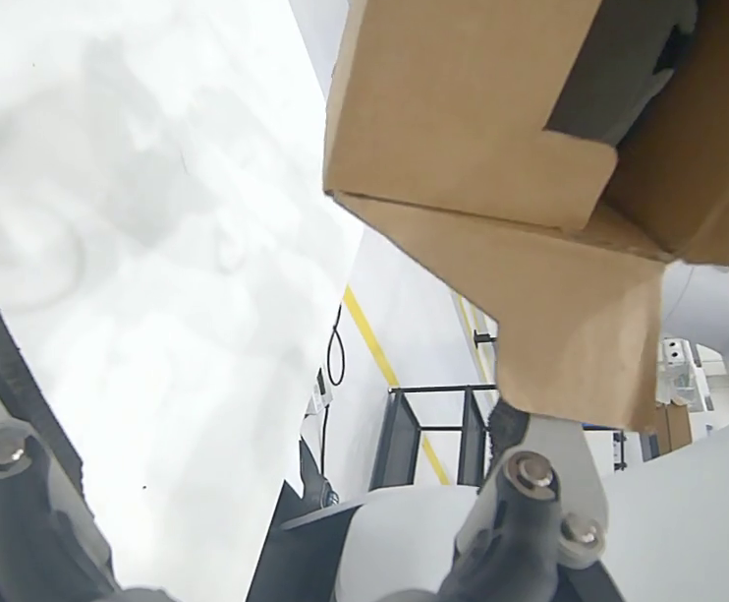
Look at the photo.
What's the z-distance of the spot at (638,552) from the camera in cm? 42.0
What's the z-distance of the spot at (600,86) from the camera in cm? 12.5
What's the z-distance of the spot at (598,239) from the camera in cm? 11.0
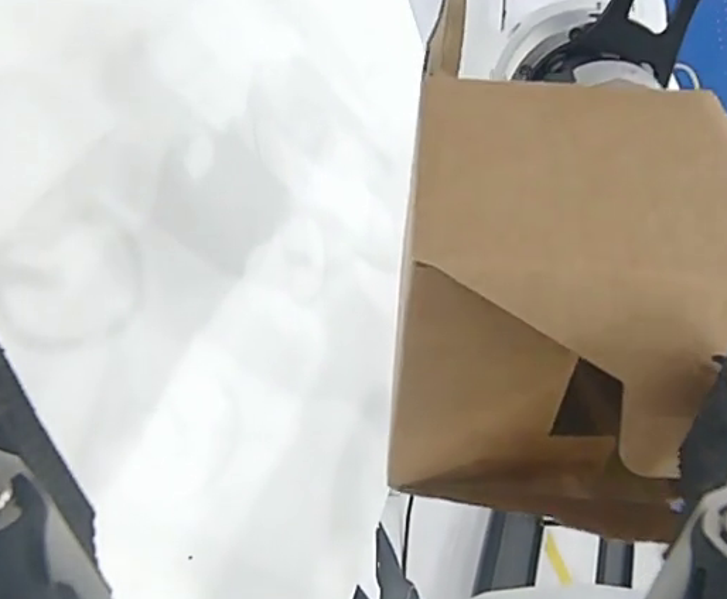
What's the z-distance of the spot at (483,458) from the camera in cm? 17.1
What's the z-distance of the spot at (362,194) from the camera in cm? 57.2
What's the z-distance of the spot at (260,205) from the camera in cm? 44.7
